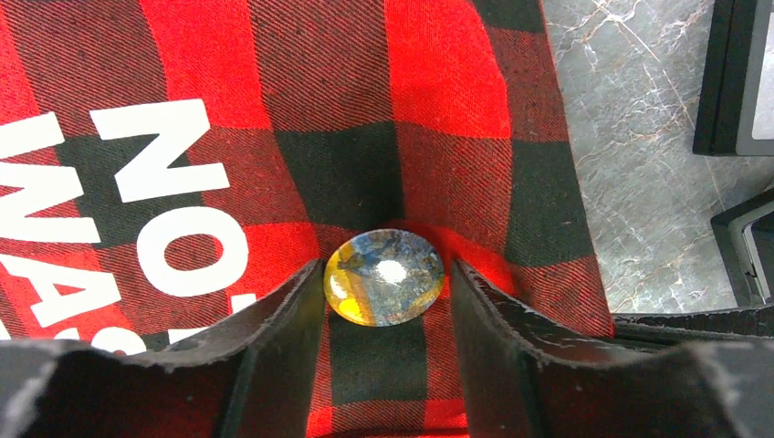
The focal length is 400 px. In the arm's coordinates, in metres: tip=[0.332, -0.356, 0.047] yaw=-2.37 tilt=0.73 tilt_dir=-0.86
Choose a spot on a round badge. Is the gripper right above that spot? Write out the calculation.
Round badge: pixel (385, 266)
Where the gripper would land: (388, 269)
Gap right in the picture ≈ -0.001 m
Gap up in the picture ≈ 0.006 m
Picture right, in the arm's axes = (cos(yaw), sin(yaw)) = (cos(-2.37), sin(-2.37)) = (-0.717, -0.697)
Picture up, in the arm's axes = (-sin(yaw), cos(yaw)) = (0.697, -0.717)
Move = gap right × picture right + gap up × picture up = -0.001 × (-0.717, -0.697) + 0.006 × (0.697, -0.717) = (0.005, -0.004) m
New position = tip + move = (0.332, -0.356) + (0.005, -0.004) = (0.337, -0.360) m
Length of the move = √(0.005² + (-0.004)²) = 0.006 m
Lined up (within 0.02 m)? 0.006 < 0.02, so yes
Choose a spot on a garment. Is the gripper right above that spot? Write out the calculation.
Garment: pixel (339, 119)
Where the gripper would land: (388, 269)
Gap right in the picture ≈ -0.016 m
Gap up in the picture ≈ 0.054 m
Picture right, in the arm's axes = (cos(yaw), sin(yaw)) = (cos(-2.37), sin(-2.37)) = (-0.717, -0.697)
Picture up, in the arm's axes = (-sin(yaw), cos(yaw)) = (0.697, -0.717)
Move = gap right × picture right + gap up × picture up = -0.016 × (-0.717, -0.697) + 0.054 × (0.697, -0.717) = (0.049, -0.028) m
New position = tip + move = (0.332, -0.356) + (0.049, -0.028) = (0.381, -0.384) m
Length of the move = √(0.049² + (-0.028)²) = 0.056 m
Lined up (within 0.02 m)? 0.056 ≥ 0.02, so no
